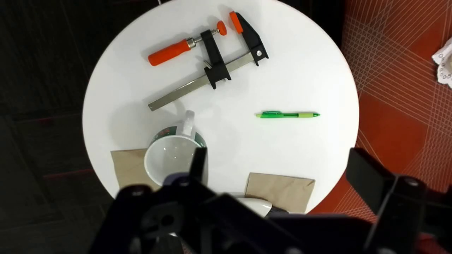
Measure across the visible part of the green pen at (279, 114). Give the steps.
Actual size ≈ 13.8 cm
Edge pixels: (256, 114), (320, 114)
Size in pixels = 320 − 256 = 64 px
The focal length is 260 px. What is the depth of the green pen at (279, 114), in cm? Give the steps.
Depth = focal length × actual size ÷ size in pixels = 260 × 13.8 ÷ 64 = 56.1 cm
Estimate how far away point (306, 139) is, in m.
0.59
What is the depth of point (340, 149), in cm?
60.6
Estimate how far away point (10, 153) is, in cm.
145.7
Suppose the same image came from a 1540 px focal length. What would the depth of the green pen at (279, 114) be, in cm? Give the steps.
Depth = focal length × actual size ÷ size in pixels = 1540 × 13.8 ÷ 64 = 332.1 cm
